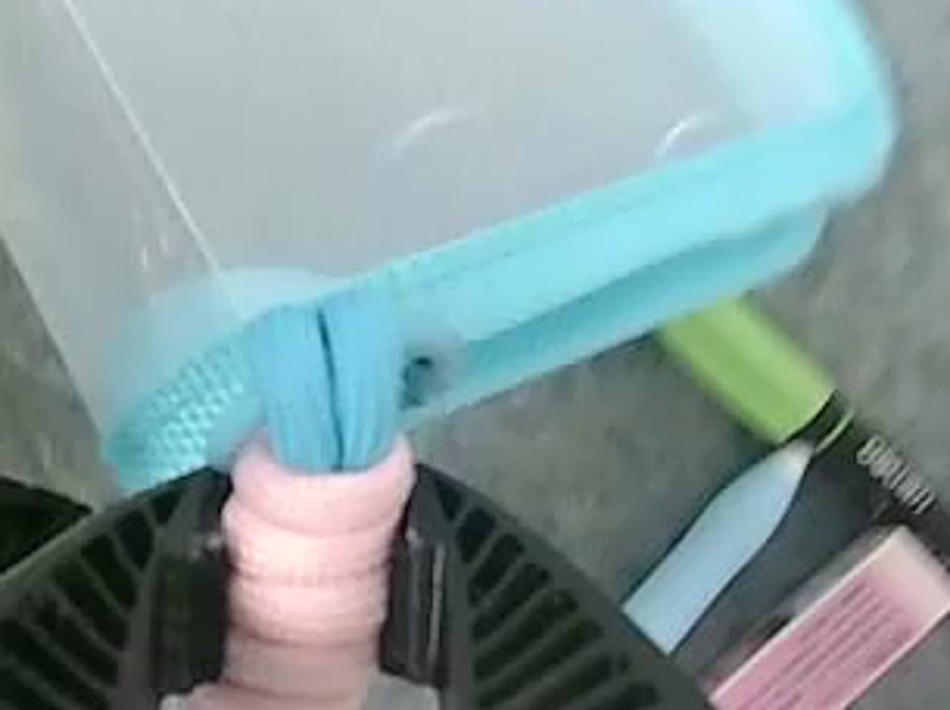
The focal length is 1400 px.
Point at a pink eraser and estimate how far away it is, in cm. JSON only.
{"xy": [808, 677], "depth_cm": 24.2}
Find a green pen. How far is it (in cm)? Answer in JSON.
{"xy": [730, 344], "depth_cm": 24.6}
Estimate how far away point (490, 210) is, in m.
0.225
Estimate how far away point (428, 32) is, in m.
0.231
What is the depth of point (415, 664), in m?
0.119
